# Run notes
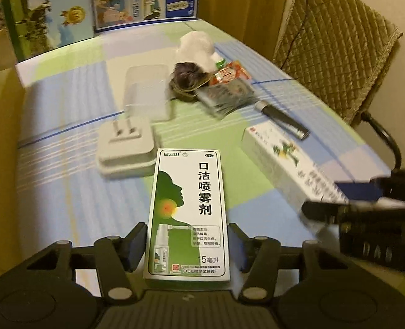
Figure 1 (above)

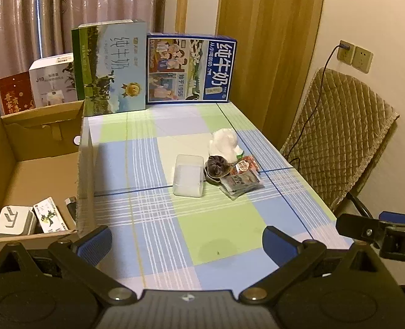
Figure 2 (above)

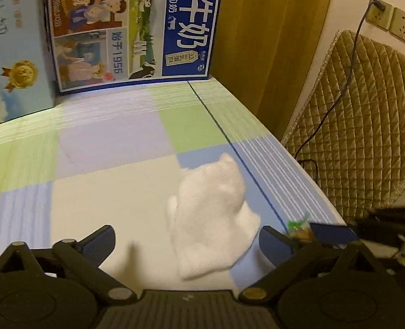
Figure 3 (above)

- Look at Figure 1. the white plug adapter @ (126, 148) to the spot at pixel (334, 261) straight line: 18.5 centimeters
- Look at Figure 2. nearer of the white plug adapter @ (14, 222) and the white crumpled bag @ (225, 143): the white plug adapter
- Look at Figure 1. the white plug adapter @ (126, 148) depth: 20.2 centimeters
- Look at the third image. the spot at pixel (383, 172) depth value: 48.2 centimeters
